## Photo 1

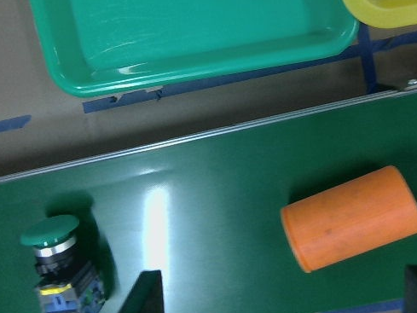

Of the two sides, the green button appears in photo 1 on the left.
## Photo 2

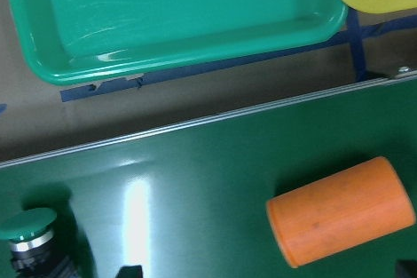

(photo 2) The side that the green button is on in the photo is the left.
